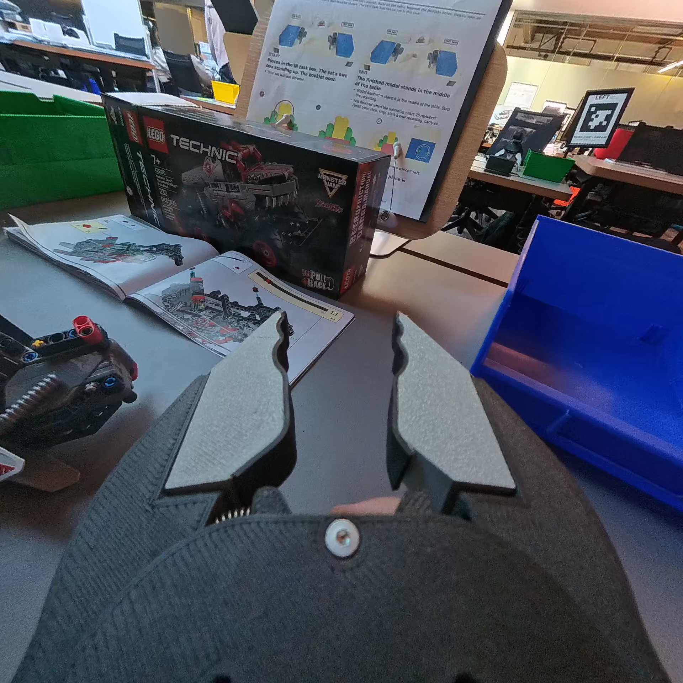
Query: Given the spot at pixel 102,7 and the spot at pixel 602,446, return the one closer to the camera.
Result: The spot at pixel 602,446.
Query: Distance of the spot at pixel 259,208 from the lens (centimeters)?
Result: Maybe 30.9 cm.
Query: Is the camera more than 10 cm away from the spot at pixel 267,146? (yes/no)
Result: Yes
